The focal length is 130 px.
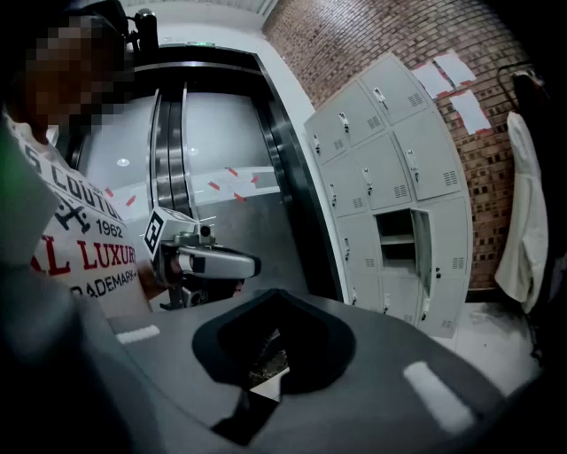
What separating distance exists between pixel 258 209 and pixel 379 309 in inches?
50.70

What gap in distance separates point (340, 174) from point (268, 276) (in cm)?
94.6

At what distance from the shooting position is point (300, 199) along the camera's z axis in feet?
3.59

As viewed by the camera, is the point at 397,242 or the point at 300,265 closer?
the point at 397,242

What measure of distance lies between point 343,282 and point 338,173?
0.92 m

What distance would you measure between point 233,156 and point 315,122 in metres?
0.74

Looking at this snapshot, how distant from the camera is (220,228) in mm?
854

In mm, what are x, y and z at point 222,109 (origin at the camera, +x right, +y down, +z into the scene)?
(-565, -1075, 947)

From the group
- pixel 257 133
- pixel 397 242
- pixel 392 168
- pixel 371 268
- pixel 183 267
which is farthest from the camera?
pixel 257 133

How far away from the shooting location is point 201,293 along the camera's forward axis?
16.3 centimetres

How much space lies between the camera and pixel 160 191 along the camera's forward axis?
669 mm

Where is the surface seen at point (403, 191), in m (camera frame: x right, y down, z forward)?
(0.688, -0.192, 0.607)

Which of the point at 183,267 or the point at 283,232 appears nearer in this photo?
the point at 183,267

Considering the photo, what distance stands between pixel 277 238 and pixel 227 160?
734 millimetres

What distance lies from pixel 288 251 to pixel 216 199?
0.68m

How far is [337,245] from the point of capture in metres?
1.10

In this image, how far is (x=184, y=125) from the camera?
0.77 meters

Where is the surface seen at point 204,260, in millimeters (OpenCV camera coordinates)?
(-93, 41, 140)

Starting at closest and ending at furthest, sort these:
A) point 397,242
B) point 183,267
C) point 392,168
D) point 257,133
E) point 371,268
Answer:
1. point 183,267
2. point 392,168
3. point 397,242
4. point 371,268
5. point 257,133

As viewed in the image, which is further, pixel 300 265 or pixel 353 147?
pixel 300 265

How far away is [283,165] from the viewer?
1.16 meters

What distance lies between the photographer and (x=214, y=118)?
2.973ft

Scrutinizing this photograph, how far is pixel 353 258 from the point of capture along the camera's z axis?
997 millimetres
